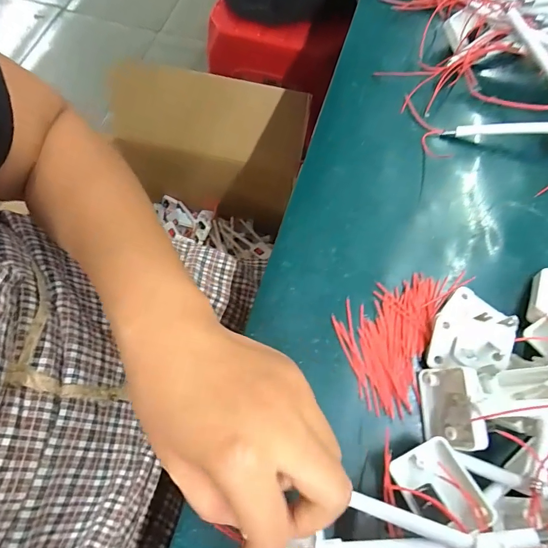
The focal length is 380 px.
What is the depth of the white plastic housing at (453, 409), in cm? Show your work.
Opposite edges: (456, 367), (456, 450)
Real span ≈ 5.2 cm
Span in pixels = 450 - 367 = 83 px
Depth = focal length · real span / span in pixels = 380 · 5.2 / 83 = 23.8 cm
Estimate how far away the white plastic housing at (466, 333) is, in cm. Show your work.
Opposite edges: (433, 328), (517, 328)
Real span ≈ 5.7 cm
Span in pixels = 517 - 433 = 84 px
Depth = focal length · real span / span in pixels = 380 · 5.7 / 84 = 25.8 cm
